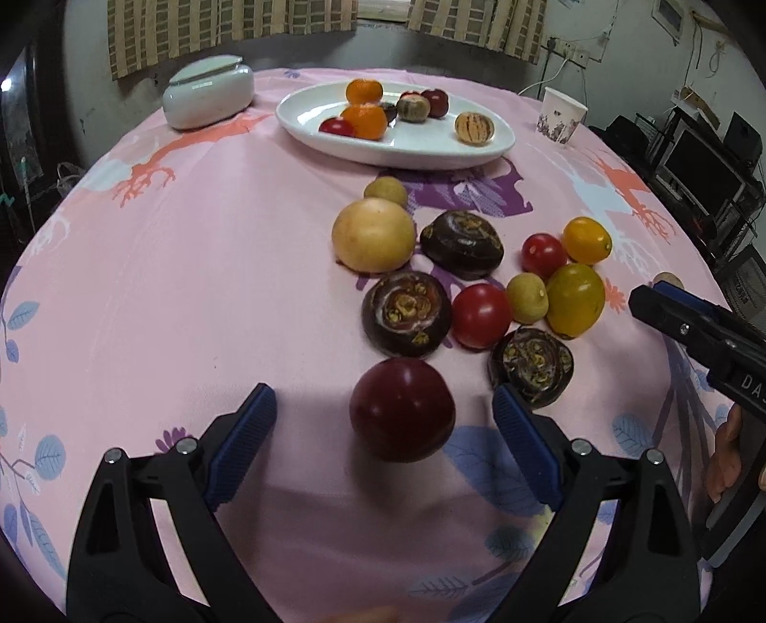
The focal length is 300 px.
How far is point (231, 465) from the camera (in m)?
0.07
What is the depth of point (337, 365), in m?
0.13
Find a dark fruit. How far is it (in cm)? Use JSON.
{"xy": [437, 98], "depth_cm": 29.3}
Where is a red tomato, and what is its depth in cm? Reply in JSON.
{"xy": [482, 314], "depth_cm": 12.8}
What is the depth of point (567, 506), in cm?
4.6
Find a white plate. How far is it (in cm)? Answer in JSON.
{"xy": [405, 137], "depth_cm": 26.7}
